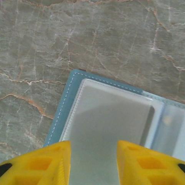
To face the card holder at (107, 115) head-on, the hand should translate 1 cm right and 0 cm up.
The along-axis distance from the fingertips to the card holder at (107, 115) works out to 3 cm.
